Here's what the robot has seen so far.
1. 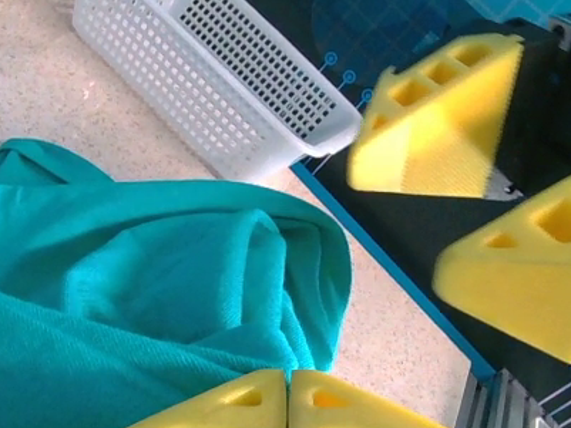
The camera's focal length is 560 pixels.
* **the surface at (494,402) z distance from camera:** 66 cm
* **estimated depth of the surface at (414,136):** 17 cm
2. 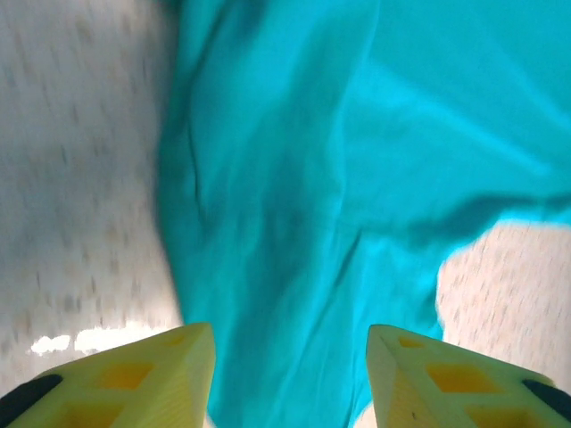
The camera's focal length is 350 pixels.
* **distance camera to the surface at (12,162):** 11 cm
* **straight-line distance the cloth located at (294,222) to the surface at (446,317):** 14 cm
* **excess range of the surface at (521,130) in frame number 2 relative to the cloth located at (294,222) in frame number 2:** 9 cm
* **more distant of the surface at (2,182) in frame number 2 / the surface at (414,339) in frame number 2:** the surface at (2,182) in frame number 2
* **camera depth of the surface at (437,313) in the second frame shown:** 22 cm
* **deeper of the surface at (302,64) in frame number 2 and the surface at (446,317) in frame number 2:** the surface at (446,317) in frame number 2
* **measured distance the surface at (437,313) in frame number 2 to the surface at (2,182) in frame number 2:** 23 cm
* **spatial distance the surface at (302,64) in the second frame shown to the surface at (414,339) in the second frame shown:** 12 cm
